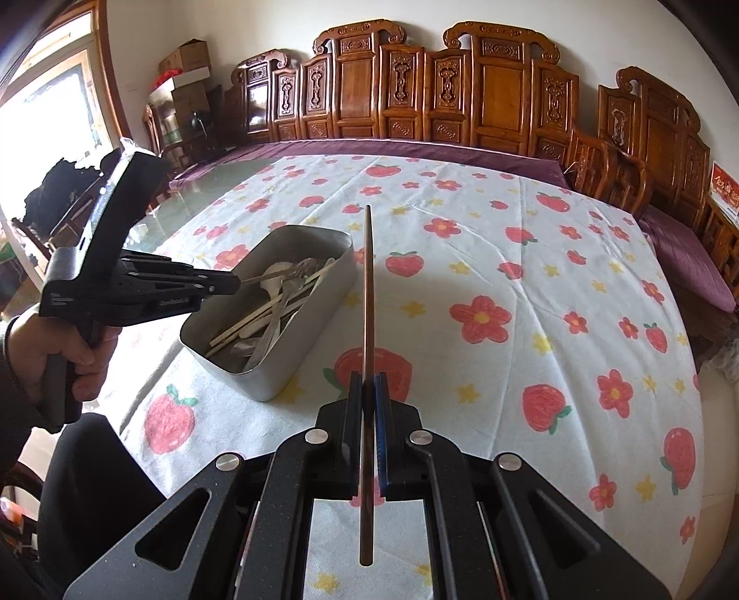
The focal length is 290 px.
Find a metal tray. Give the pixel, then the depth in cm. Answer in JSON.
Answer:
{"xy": [319, 300], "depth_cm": 27.8}

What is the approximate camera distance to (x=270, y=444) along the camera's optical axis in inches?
8.73

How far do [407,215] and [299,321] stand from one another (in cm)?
28.6

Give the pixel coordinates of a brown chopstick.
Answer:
(367, 296)

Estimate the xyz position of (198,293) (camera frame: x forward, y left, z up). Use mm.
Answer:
(176, 120, 13)

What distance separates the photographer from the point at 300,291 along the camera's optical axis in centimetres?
32.1

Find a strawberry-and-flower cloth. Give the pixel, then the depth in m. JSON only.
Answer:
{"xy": [508, 277], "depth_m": 0.330}

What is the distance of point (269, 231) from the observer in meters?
0.463

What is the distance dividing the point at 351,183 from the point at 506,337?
0.455 metres

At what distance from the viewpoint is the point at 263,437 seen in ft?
0.742

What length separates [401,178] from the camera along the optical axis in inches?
21.88

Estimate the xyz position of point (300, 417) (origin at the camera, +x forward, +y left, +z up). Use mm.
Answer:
(238, 61, -96)

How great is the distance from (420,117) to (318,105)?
0.577m

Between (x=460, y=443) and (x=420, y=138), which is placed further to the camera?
(x=420, y=138)

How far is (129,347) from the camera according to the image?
0.313 meters

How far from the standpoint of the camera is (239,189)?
644 millimetres

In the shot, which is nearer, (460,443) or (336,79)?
(460,443)

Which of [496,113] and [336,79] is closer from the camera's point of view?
[496,113]

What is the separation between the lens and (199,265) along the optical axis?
422 millimetres

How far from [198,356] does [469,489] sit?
0.834 ft
